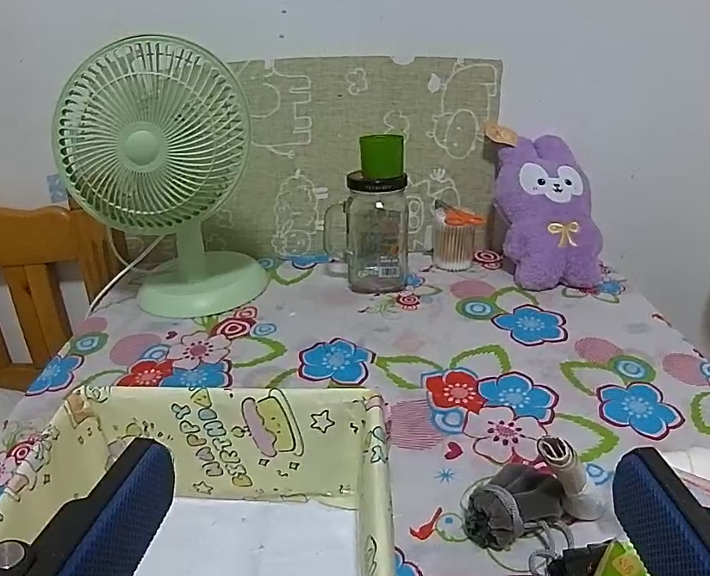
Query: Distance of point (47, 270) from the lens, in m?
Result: Maybe 0.76 m.
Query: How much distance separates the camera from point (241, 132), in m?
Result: About 0.52 m.
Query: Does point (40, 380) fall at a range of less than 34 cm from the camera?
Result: No
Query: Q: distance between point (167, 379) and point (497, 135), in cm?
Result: It comes to 53 cm.
